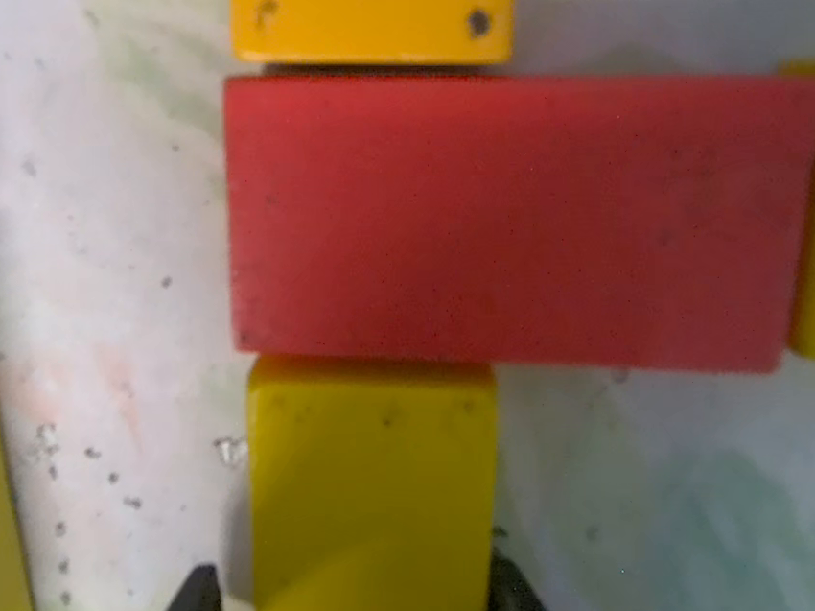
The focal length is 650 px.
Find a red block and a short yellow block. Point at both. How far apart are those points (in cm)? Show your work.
Red block: at (462, 217), depth ≈ 6.8 cm
Short yellow block: at (372, 441), depth ≈ 7.5 cm
Offset across the image ≈ 2.6 cm
Depth offset = 7.5 - 6.8 = 0.7 cm
Distance = √(offset across the image² + depth offset²) = √(2.6² + 0.7²) = 2.7 cm
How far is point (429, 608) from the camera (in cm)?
7.9
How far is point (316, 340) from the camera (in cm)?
7.3
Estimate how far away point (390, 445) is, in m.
0.075
